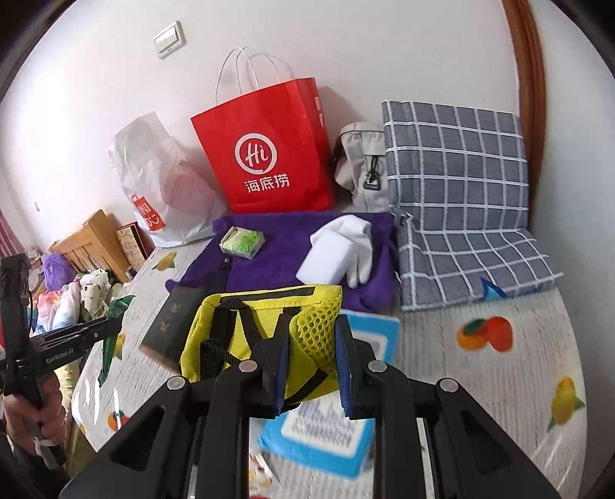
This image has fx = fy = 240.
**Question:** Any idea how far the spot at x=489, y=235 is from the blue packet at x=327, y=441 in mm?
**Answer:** About 378 millimetres

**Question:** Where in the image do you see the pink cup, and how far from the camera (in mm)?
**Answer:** No pink cup in view

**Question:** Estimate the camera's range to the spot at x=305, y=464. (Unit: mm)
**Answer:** About 136 millimetres

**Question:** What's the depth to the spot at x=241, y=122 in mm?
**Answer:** About 359 millimetres

